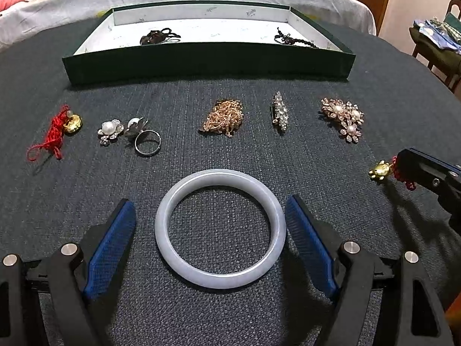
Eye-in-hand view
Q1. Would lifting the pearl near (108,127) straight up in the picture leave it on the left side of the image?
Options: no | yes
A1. yes

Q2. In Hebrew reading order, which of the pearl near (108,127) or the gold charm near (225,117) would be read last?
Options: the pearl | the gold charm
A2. the pearl

